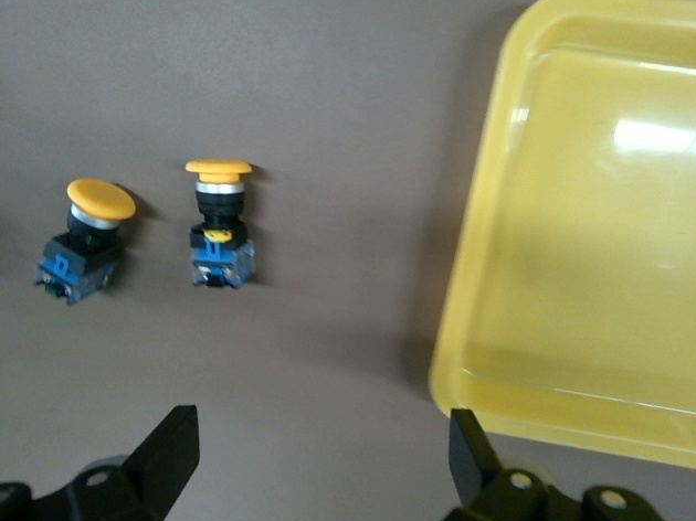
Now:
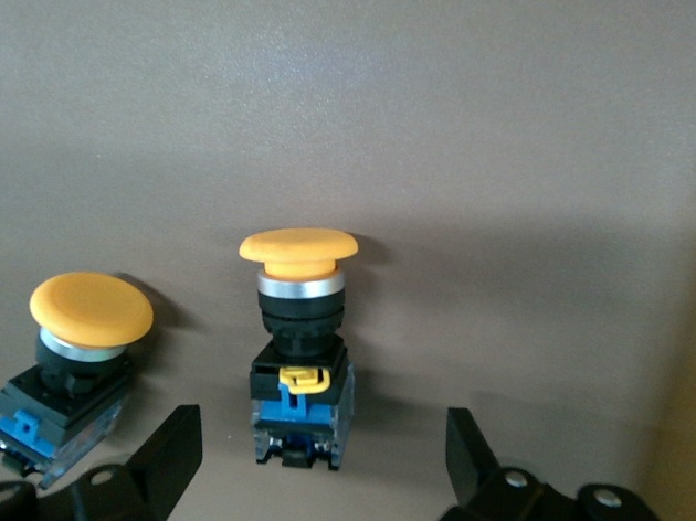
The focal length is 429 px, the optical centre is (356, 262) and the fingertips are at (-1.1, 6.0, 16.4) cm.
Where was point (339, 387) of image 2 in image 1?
[238, 243]
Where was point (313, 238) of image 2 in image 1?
[226, 162]
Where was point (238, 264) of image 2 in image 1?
[186, 179]
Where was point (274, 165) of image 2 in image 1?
[208, 122]
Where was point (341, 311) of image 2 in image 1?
[242, 204]
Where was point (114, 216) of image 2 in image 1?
[111, 148]
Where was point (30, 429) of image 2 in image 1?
[63, 266]
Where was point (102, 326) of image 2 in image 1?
[106, 206]
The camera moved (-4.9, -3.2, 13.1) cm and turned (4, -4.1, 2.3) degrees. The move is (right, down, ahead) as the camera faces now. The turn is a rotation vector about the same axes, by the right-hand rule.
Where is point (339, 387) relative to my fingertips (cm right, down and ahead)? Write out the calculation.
In image 1: (238, 243)
Lens distortion: small
Without the rotation = (238, 243) rotated by (-4, 4.1, -2.3) degrees = (270, 277)
Disparity in y = 277 − 387 = -110 px
Pixels from centre = 277 − 262 = 15 px
Depth = (focal length × move down − pixels from centre × move ahead) / disparity = (429 × (-3.2) − 15 × 13.1) / (-110) = (-1372.8 − 196.5) / (-110) = -1569.3 / (-110) = 14.3 cm
Right of the camera = (x − centre x) × depth / focal length = (339 − 356) × 14.3 / 429 = -0.6 cm
Down from the camera = (y − centre y) × depth / focal length = (387 − 262) × 14.3 / 429 = 4.2 cm
Offset = (right, down, depth) − fingertips = (-0.6, 4.2, 14.3) − (-1.1, 6.0, 16.4) = (0.5, -1.8, -2.1) cm
Between the fingers? no
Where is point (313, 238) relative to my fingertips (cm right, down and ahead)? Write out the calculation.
In image 1: (226, 162)
Lens distortion: small
Without the rotation = (226, 162) rotated by (-4, 4.1, -2.3) degrees = (257, 199)
Disparity in x = 257 − 313 = -56 px
Pixels from centre = 257 − 356 = -99 px
Depth = (focal length × move right − pixels from centre × move ahead) / disparity = (429 × (-4.9) − (-99) × 13.1) / (-56) = (-2102.1 − (-1296.9)) / (-56) = -805.2 / (-56) = 14.4 cm
Right of the camera = (x − centre x) × depth / focal length = (313 − 356) × 14.4 / 429 = -1.4 cm
Down from the camera = (y − centre y) × depth / focal length = (238 − 262) × 14.4 / 429 = -0.8 cm
Offset = (right, down, depth) − fingertips = (-1.4, -0.8, 14.4) − (-1.1, 6.0, 16.4) = (-0.3, -6.8, -2.0) cm
Between the fingers? no
